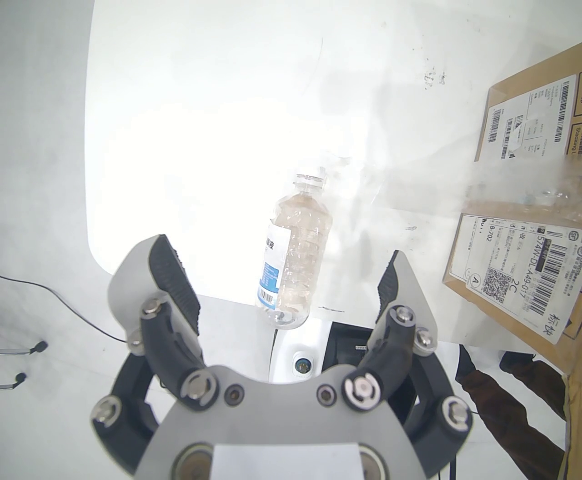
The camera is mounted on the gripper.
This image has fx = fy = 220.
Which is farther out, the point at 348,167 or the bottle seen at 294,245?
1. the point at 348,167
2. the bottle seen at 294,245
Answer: 1.
